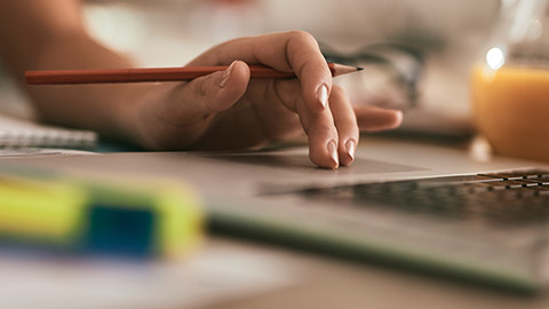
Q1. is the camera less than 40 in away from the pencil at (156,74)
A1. Yes

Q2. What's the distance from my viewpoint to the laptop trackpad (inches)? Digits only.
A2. 18.5

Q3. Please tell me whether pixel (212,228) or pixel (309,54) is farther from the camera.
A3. pixel (309,54)

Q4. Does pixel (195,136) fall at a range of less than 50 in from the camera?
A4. Yes

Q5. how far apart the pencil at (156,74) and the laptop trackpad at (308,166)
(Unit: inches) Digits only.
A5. 3.6

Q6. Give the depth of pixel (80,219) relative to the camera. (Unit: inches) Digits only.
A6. 13.0

